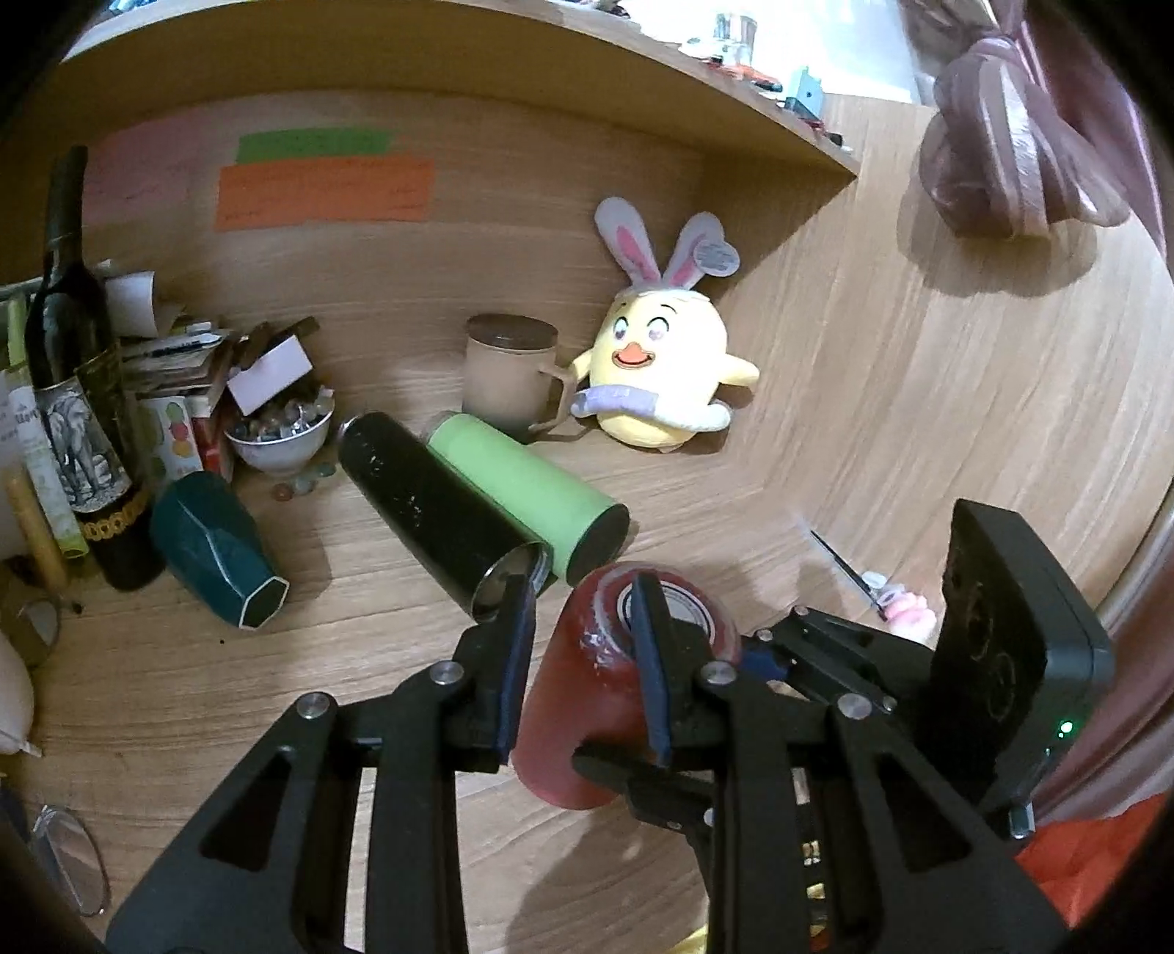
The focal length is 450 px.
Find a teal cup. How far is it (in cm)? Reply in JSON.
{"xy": [213, 551], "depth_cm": 18.9}
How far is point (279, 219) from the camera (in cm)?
28.2
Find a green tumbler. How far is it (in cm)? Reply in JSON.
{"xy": [522, 492], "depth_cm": 30.5}
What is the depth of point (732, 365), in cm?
42.8
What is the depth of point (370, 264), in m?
0.358
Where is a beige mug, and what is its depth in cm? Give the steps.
Location: (511, 379)
Edges: (463, 374), (564, 379)
Size in the image = √((564 - 463)² + (379 - 374)²) = 101 px
Physical size ≈ 9.8 cm
Depth = focal length × physical size / size in the image = 450 × 9.8 / 101 = 43.7 cm
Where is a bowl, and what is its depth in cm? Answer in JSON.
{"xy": [279, 448], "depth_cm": 30.3}
